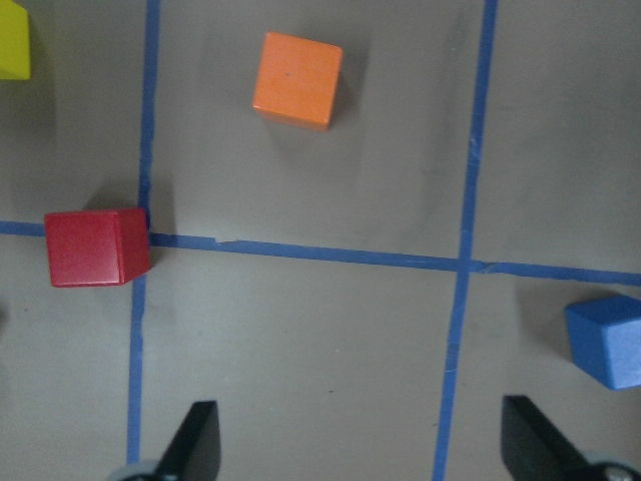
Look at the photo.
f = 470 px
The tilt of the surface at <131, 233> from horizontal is 86°.
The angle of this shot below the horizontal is 83°.
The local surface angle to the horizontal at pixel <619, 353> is 19°.
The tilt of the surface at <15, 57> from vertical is 1°.
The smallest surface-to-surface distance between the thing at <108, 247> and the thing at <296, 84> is 0.105 meters.
